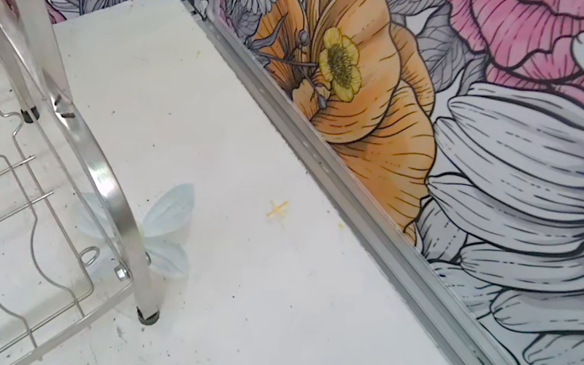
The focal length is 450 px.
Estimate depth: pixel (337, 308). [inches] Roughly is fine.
14 in, roughly.
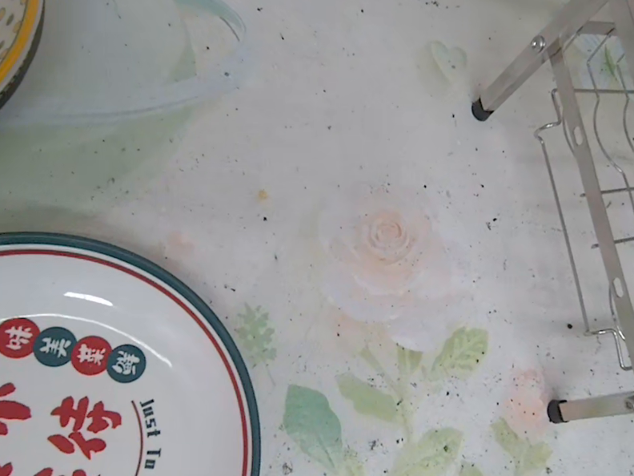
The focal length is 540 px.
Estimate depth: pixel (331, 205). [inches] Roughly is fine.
14 in, roughly.
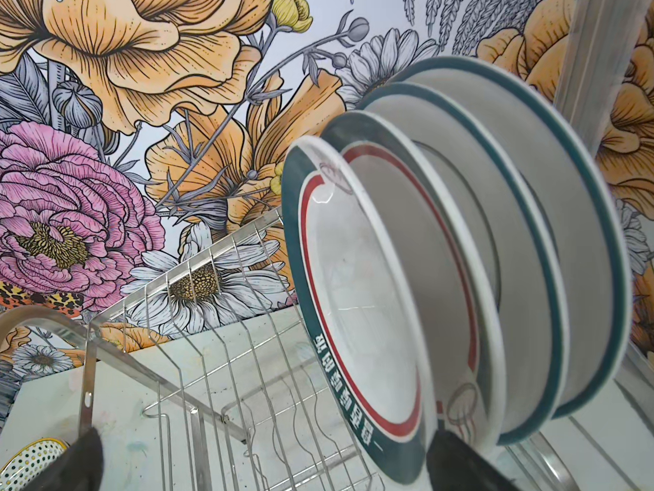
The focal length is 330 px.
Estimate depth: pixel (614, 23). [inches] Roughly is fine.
15 in, roughly.
